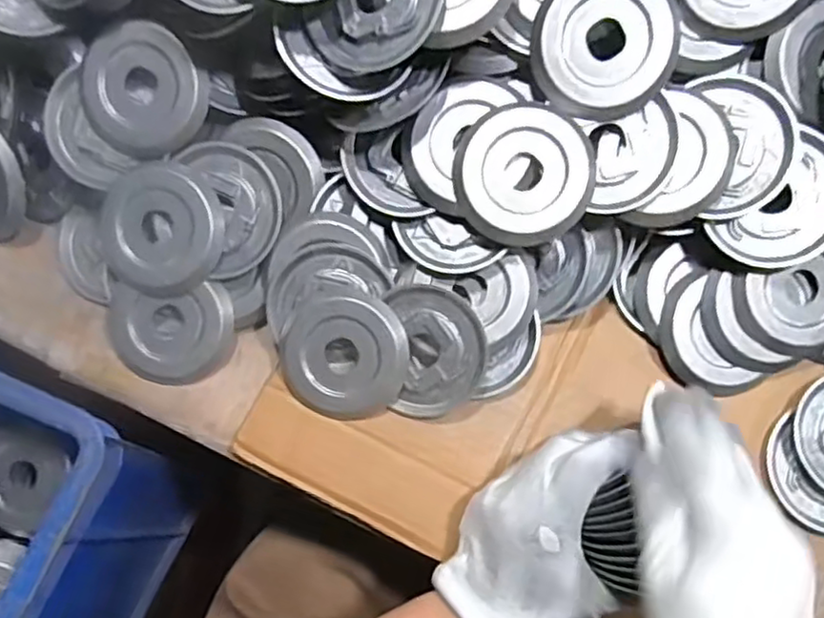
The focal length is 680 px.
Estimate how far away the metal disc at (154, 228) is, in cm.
44.4
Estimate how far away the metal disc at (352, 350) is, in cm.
43.5
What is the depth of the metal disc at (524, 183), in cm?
41.0
